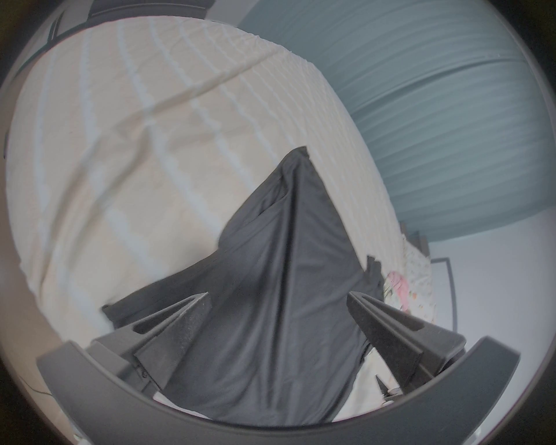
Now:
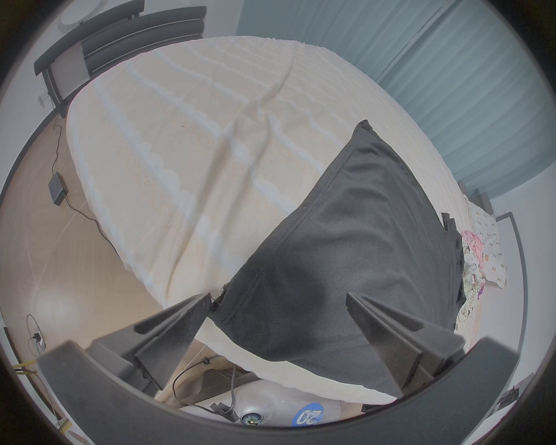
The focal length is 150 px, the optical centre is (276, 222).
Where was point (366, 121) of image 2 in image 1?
[304, 148]
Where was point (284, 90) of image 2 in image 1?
[209, 94]
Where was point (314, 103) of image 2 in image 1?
[240, 116]
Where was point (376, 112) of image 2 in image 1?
[326, 141]
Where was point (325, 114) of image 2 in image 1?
[245, 132]
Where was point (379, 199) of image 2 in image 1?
[271, 246]
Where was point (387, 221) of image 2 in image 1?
[273, 273]
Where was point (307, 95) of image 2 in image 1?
[238, 105]
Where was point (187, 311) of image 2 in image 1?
on the gripper
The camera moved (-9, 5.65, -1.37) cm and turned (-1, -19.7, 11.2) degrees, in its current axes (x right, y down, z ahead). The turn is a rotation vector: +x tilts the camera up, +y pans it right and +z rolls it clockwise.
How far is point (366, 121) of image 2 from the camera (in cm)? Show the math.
Same point in image 1: (304, 148)
Lens distortion: too large to triangulate
Depth by eye ≈ 27.7 cm
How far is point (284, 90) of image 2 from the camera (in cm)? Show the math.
Same point in image 1: (209, 94)
Lens distortion: too large to triangulate
Depth by eye ≈ 22.2 cm
